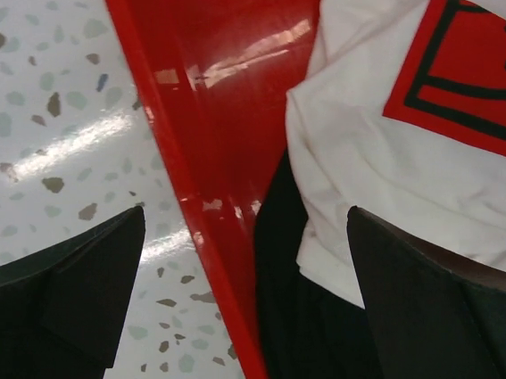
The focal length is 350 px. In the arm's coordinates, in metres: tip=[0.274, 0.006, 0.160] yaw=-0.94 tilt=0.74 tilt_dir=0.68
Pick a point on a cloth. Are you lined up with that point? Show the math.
Cloth: at (453, 193)
Going straight down, the gripper lands at: (255, 170)
Gap right in the image ≈ 0.134 m
Gap up in the image ≈ -0.006 m
Image right, in the arm's axes = (cos(yaw), sin(yaw)) = (cos(-0.94), sin(-0.94)) = (0.590, -0.808)
Image up, in the arm's axes = (-sin(yaw), cos(yaw)) = (0.808, 0.590)
Move = gap right · image right + gap up · image up = 0.134 · (0.590, -0.808) + (-0.006) · (0.808, 0.590) = (0.074, -0.112) m
New position = tip + move = (0.274, 0.006) + (0.074, -0.112) = (0.348, -0.106) m
Distance to move = √(0.074² + (-0.112)²) = 0.134 m
Lined up (within 0.02 m)? 0.134 ≥ 0.02, so no
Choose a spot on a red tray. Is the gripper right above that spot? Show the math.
Red tray: at (216, 29)
Going straight down, the gripper lands at: (255, 170)
Gap right in the image ≈ -0.030 m
Gap up in the image ≈ 0.112 m
Image right, in the arm's axes = (cos(yaw), sin(yaw)) = (cos(-0.94), sin(-0.94)) = (0.590, -0.808)
Image up, in the arm's axes = (-sin(yaw), cos(yaw)) = (0.808, 0.590)
Move = gap right · image right + gap up · image up = -0.030 · (0.590, -0.808) + 0.112 · (0.808, 0.590) = (0.073, 0.090) m
New position = tip + move = (0.274, 0.006) + (0.073, 0.090) = (0.347, 0.096) m
Distance to move = √(0.073² + 0.090²) = 0.116 m
Lined up (within 0.02 m)? 0.116 ≥ 0.02, so no
